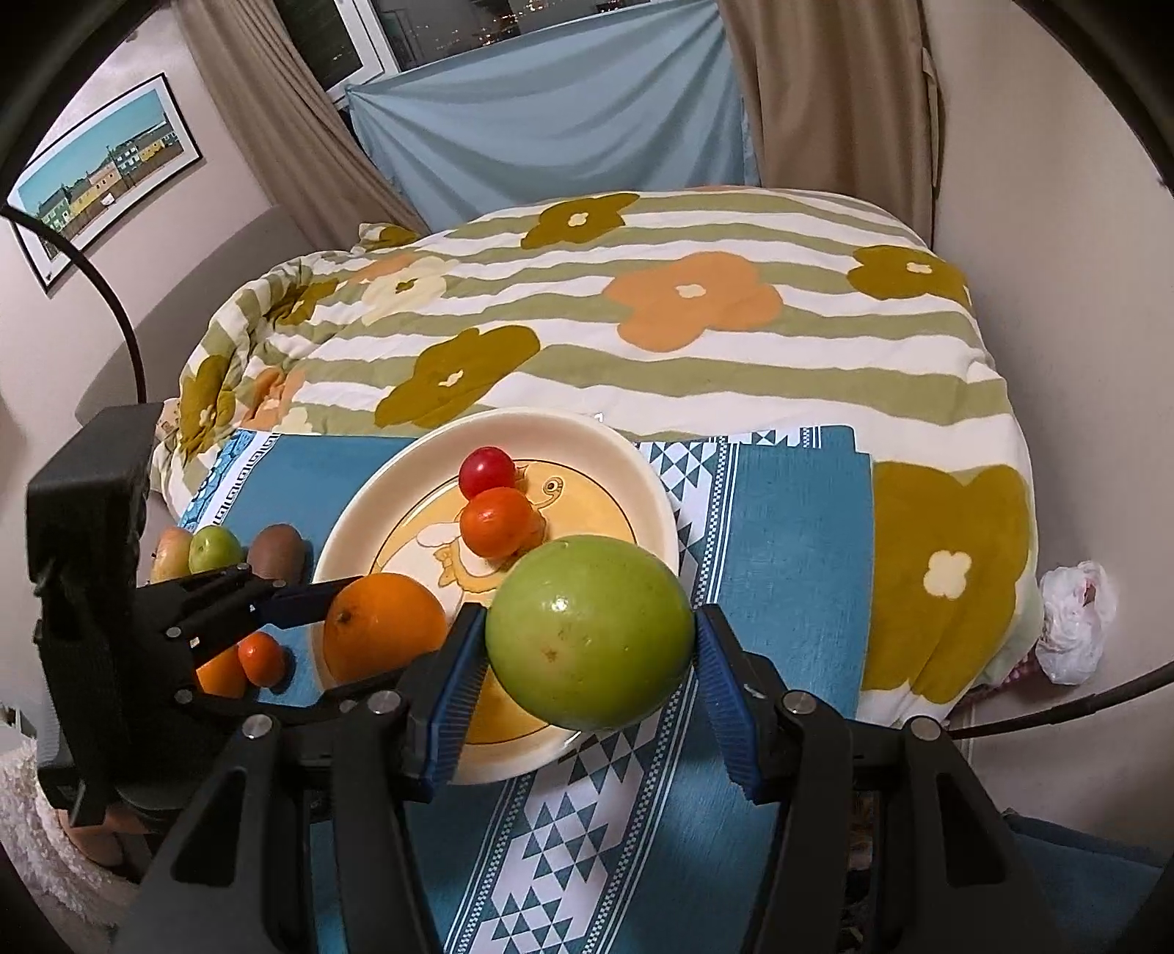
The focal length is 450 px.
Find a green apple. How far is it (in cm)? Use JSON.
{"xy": [588, 627], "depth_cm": 9.1}
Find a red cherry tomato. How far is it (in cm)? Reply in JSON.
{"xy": [486, 468], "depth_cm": 24.1}
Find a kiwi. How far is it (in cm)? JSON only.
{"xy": [279, 548], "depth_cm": 25.8}
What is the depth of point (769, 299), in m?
0.60
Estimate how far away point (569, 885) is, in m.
0.14
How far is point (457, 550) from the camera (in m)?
0.25
